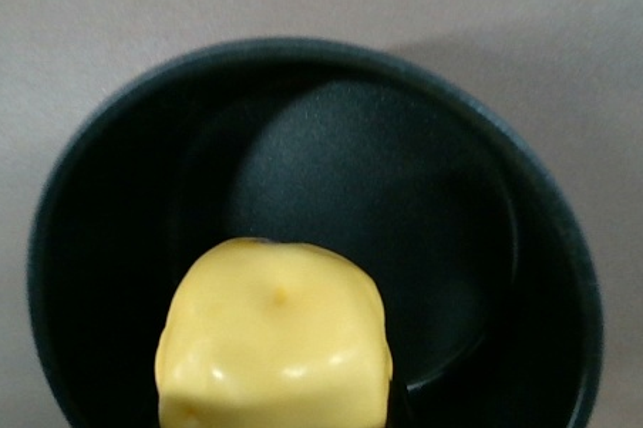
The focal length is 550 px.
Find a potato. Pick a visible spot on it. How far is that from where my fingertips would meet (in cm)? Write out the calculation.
Where the fingertips would meet: pixel (280, 405), depth ≈ 16.4 cm
Potato: pixel (273, 390), depth ≈ 12.7 cm
Forward = object depth − fingertip depth = 12.7 − 16.4 = -3.7 cm
Right of the fingertips ≈ 0.1 cm
Down from the fingertips ≈ -1.7 cm
Distance = √(forward² + right² + down²) = √((-3.7)² + 0.1² + (-1.7)²) = 4.1 cm
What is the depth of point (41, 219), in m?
0.164
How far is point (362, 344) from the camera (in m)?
0.132
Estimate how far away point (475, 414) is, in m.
0.212
